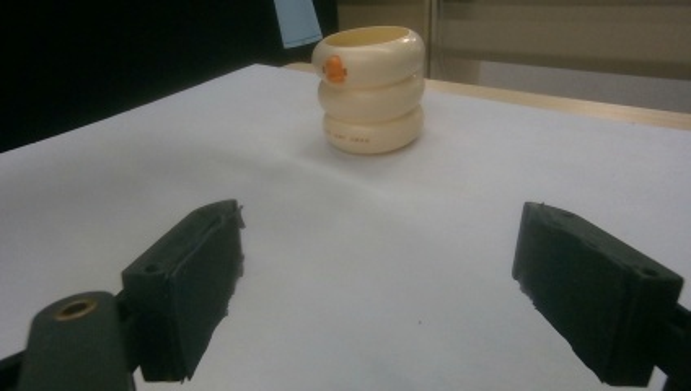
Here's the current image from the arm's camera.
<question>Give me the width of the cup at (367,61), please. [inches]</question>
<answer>3.7 inches.</answer>
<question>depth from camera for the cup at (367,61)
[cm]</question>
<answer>28.8 centimetres.</answer>
